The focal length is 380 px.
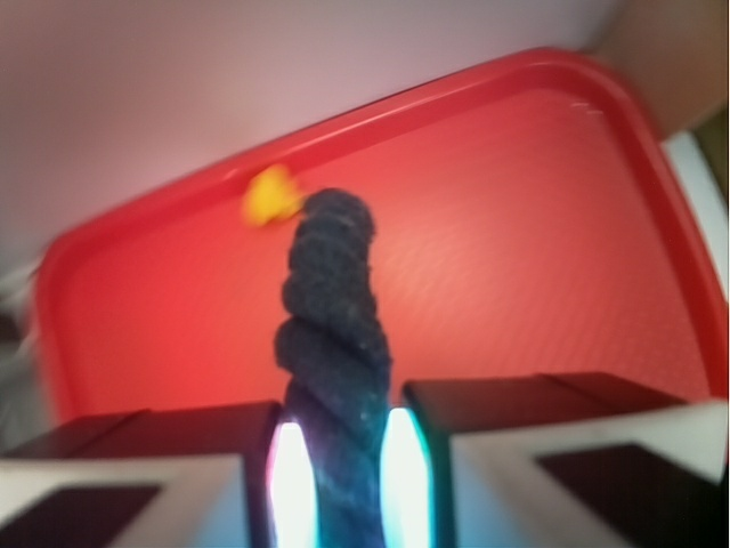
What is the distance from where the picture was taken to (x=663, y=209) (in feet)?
0.683

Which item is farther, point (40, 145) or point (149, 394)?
point (149, 394)

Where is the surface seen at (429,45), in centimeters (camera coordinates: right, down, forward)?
(4.6, -13.2, 20.5)

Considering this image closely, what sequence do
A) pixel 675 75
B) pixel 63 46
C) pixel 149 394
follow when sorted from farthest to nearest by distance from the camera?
1. pixel 149 394
2. pixel 675 75
3. pixel 63 46

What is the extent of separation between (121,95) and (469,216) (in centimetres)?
20.0

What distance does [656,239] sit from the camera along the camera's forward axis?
0.215 m

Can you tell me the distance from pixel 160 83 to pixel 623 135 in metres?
0.265

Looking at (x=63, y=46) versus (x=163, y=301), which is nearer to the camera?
(x=63, y=46)

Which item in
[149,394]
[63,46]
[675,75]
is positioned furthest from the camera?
[149,394]

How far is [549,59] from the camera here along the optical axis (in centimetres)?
22.2

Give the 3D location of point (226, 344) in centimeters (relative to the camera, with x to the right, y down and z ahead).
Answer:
(-7.7, 4.1, 23.9)

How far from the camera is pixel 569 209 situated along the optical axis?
22.4 cm

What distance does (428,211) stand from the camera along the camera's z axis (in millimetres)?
233

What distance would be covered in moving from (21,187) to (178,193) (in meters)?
0.090

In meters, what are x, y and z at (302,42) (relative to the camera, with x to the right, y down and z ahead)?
(-0.022, -0.117, 0.181)

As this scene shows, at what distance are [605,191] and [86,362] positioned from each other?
1.171ft

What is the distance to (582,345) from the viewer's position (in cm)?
21.5

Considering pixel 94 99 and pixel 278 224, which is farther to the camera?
pixel 278 224

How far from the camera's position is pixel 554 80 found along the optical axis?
227 millimetres

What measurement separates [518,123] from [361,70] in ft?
0.344

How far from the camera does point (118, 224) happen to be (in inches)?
9.69

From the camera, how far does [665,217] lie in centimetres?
20.8

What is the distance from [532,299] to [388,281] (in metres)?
0.086
